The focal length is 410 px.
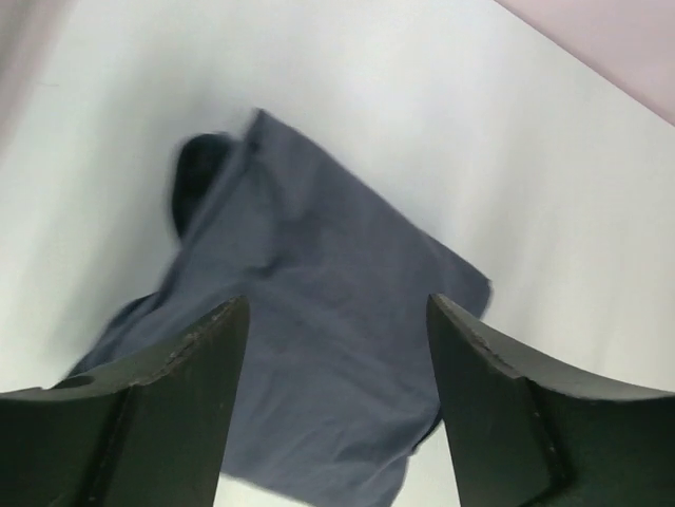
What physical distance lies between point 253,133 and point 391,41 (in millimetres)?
168

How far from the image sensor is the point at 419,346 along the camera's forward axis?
323 mm

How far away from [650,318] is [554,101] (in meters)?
0.286

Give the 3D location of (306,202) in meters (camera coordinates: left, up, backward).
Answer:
(0.022, 0.033, -0.295)

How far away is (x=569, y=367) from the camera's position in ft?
0.269

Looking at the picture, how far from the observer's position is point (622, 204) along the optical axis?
46.3cm

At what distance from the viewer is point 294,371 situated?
29.0cm

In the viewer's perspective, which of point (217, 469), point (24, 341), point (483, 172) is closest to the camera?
point (217, 469)

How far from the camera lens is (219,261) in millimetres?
276

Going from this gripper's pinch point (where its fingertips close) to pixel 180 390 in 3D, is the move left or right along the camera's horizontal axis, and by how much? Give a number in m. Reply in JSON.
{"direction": "left", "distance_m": 0.031}

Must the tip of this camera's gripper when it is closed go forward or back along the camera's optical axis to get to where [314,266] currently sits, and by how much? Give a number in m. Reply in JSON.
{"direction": "forward", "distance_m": 0.151}

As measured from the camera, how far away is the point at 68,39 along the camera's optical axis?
0.278 m

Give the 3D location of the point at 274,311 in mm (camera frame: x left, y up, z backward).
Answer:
(43, -44, -288)

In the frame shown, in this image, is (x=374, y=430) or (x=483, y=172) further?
(x=483, y=172)

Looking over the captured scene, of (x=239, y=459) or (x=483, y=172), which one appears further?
(x=483, y=172)

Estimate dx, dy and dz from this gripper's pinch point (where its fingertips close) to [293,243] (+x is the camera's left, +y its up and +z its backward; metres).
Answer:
(0.029, 0.021, -0.146)

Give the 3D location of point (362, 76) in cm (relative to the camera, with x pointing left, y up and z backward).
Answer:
(-2.2, 14.4, -34.5)

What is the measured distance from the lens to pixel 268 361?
0.930 feet

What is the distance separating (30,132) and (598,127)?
53.0 cm

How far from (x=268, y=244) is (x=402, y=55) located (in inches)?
8.28

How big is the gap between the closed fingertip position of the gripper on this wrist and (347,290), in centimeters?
15.8

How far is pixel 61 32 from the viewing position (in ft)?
0.908

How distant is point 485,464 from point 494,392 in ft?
0.061

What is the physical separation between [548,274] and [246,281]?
31.8 cm

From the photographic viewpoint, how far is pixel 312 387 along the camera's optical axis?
0.965ft

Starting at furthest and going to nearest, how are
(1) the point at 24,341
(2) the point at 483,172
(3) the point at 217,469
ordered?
(2) the point at 483,172 > (1) the point at 24,341 > (3) the point at 217,469

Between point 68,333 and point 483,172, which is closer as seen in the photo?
point 68,333
